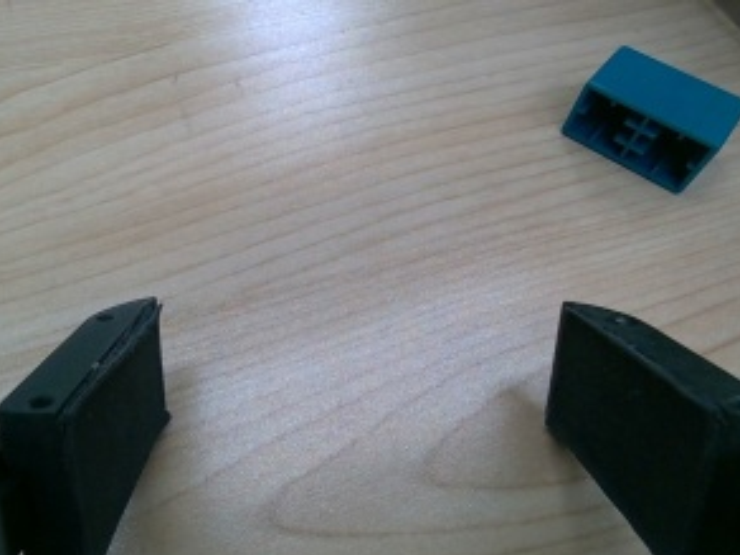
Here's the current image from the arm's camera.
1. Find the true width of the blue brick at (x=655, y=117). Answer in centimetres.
3.1 centimetres.
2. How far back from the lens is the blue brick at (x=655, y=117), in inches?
4.8 inches.
